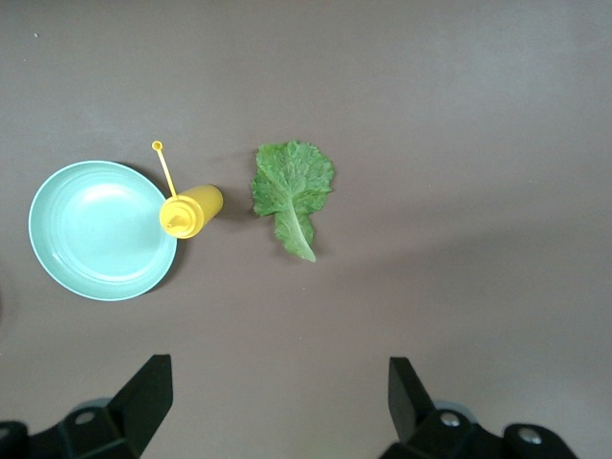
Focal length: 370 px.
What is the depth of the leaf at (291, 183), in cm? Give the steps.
Actual size ≈ 14.0 cm
Edges: (278, 239), (301, 143)
Size in the image = √((301 − 278)² + (239 − 143)²) = 99 px
Distance = focal length × actual size ÷ size in the image = 370 × 14.0 ÷ 99 = 52.3 cm
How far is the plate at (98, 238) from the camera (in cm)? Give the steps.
Actual size ≈ 19.8 cm
Edges: (81, 161), (120, 299)
Size in the image = √((120 − 81)² + (299 − 161)²) = 143 px
Distance = focal length × actual size ÷ size in the image = 370 × 19.8 ÷ 143 = 51.2 cm
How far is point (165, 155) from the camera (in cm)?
51.7
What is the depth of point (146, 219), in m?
0.526
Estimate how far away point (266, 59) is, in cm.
50.0
